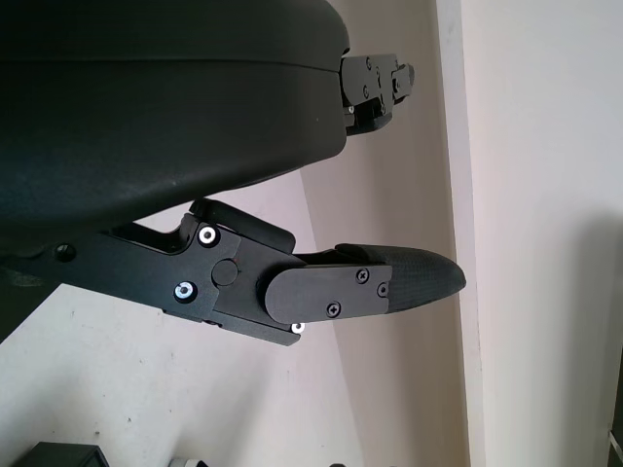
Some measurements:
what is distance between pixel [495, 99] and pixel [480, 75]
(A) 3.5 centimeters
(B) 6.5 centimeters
A
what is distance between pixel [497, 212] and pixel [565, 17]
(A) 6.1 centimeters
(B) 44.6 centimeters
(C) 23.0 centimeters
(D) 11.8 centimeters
C
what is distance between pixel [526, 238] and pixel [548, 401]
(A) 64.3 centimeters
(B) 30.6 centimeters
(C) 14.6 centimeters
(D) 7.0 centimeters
B
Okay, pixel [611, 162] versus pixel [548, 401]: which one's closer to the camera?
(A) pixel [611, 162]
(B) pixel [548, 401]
A
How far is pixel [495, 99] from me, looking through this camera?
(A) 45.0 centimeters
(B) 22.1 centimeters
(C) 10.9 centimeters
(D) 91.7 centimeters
A
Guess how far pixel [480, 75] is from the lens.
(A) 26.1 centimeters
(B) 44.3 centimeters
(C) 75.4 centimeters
B
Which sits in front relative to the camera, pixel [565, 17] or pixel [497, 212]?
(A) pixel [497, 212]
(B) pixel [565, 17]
B
